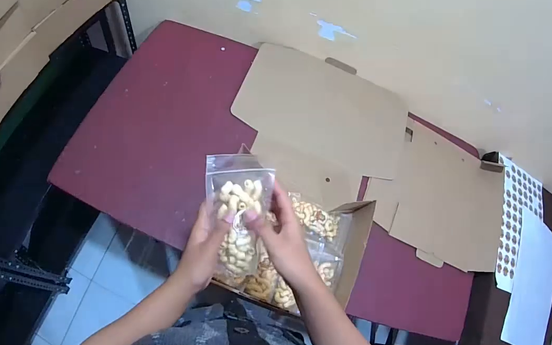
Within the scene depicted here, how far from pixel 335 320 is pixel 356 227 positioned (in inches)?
14.35

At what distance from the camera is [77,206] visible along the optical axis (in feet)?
3.970

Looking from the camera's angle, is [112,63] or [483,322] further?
[112,63]

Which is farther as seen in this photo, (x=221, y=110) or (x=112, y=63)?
(x=112, y=63)

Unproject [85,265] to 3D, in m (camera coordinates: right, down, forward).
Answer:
(-0.865, 0.443, 1.255)

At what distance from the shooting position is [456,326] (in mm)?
697

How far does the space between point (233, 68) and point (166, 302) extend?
2.319 feet

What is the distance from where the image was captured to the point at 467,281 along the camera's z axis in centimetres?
77.9

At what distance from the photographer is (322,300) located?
397 mm

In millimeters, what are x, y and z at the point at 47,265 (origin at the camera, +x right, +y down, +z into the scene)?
(-991, 432, 1118)

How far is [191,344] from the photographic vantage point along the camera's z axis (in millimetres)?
287

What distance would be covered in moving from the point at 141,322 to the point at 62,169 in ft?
1.662

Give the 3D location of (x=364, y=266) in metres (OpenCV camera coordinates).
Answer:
(0.220, 0.229, 0.745)

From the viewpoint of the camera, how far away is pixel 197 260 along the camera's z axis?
0.370 metres

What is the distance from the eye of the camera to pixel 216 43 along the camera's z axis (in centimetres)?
95.3

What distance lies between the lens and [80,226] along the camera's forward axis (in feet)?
4.013

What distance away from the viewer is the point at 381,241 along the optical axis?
0.782 metres

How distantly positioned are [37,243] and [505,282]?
1.779 meters

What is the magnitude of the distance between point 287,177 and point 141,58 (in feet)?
1.870

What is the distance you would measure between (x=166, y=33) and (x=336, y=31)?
54.0 centimetres
